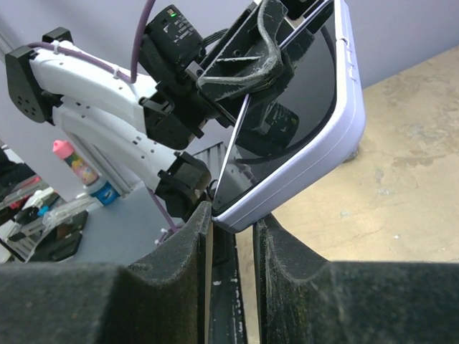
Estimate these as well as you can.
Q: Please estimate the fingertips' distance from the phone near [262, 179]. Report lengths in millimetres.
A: 43 mm
